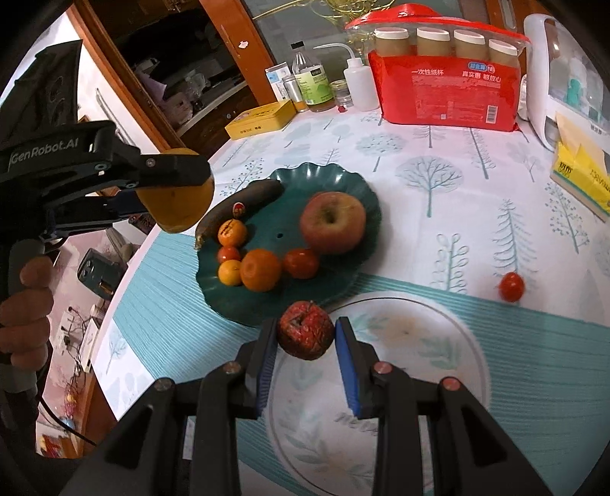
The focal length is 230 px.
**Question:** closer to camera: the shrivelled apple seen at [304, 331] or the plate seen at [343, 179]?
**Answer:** The shrivelled apple

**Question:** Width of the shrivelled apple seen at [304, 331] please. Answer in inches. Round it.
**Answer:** 1 inch

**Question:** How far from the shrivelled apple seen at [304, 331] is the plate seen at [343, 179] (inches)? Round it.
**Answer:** 9 inches

